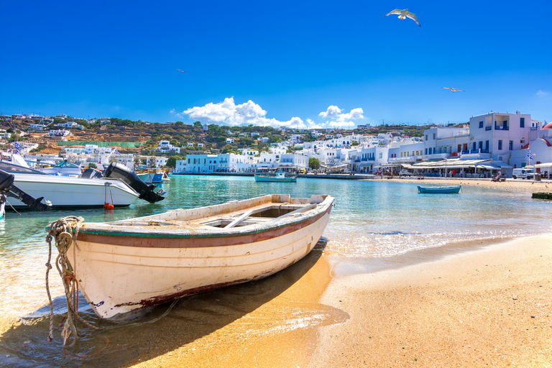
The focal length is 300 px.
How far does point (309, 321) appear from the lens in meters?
3.79

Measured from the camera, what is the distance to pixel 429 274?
5527 millimetres

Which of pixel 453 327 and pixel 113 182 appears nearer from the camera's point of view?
pixel 453 327

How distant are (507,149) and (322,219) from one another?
52400mm

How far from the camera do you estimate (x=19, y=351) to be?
3.17m

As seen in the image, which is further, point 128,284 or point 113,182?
point 113,182

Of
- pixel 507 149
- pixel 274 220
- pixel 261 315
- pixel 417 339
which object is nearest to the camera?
pixel 417 339

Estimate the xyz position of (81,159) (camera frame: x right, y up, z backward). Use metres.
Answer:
(-43.03, 5.33, -65.31)

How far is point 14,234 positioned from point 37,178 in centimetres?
529

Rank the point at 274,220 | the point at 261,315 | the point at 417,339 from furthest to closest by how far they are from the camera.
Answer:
the point at 274,220, the point at 261,315, the point at 417,339

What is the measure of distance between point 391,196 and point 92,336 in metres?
24.2

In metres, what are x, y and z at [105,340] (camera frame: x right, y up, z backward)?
(-1.94, -1.77, -3.35)

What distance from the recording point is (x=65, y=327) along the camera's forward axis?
10.7 feet

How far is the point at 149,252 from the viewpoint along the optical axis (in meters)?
3.36

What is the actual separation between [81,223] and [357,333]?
3.32 m

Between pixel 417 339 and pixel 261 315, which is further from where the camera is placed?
pixel 261 315

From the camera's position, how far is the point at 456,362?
112 inches

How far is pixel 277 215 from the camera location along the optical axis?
8.46m

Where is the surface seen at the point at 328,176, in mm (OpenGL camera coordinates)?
(12174, 1739, -68000)

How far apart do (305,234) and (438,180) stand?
1817 inches

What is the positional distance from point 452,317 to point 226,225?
13.8 feet

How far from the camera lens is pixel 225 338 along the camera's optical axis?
343 cm

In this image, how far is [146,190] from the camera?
17094 millimetres
